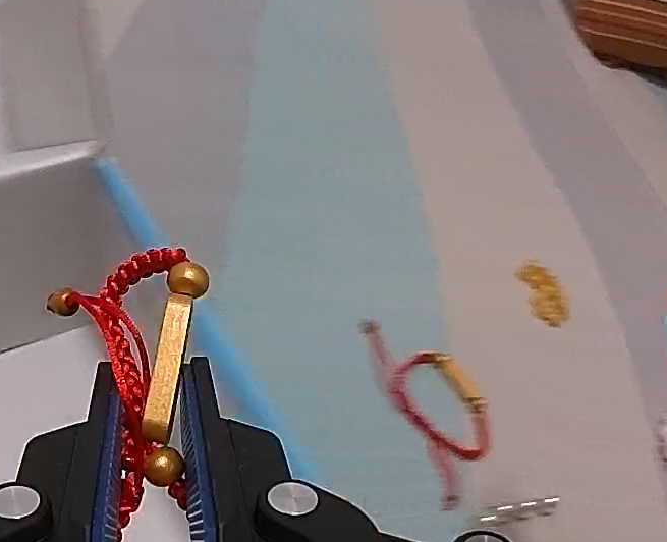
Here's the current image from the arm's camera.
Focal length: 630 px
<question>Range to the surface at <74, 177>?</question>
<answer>25.6 cm.</answer>
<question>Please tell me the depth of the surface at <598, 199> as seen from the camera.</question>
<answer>57.0 cm.</answer>
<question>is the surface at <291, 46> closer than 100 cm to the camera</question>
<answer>Yep.</answer>
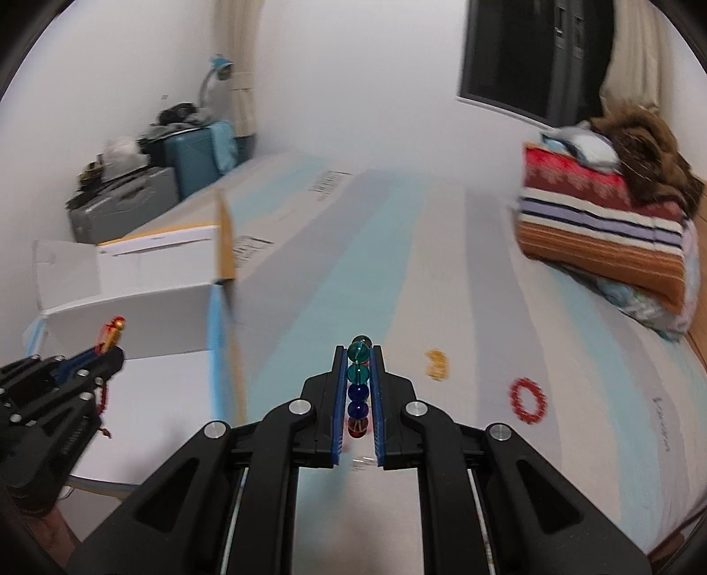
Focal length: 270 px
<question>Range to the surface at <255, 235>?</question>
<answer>66.7 cm.</answer>
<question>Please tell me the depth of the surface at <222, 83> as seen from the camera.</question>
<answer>94.1 cm.</answer>
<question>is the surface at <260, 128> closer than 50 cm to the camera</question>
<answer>Nope.</answer>
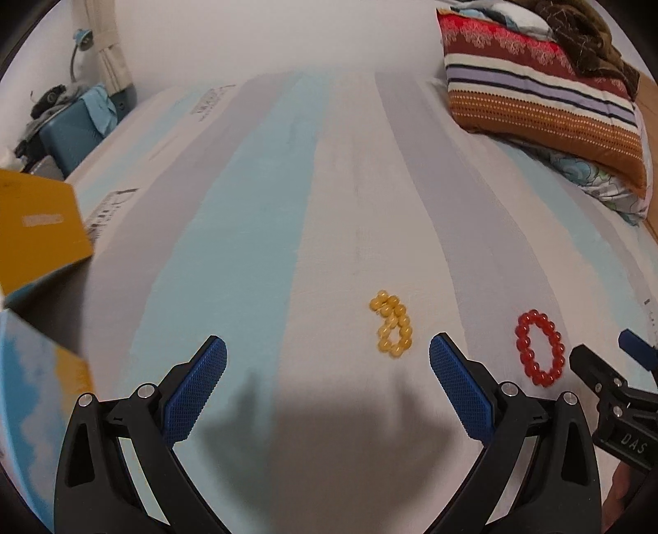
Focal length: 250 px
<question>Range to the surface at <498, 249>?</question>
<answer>25.0 cm.</answer>
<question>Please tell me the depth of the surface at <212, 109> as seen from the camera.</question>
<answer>57.7 cm.</answer>
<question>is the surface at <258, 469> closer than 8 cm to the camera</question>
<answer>Nope.</answer>
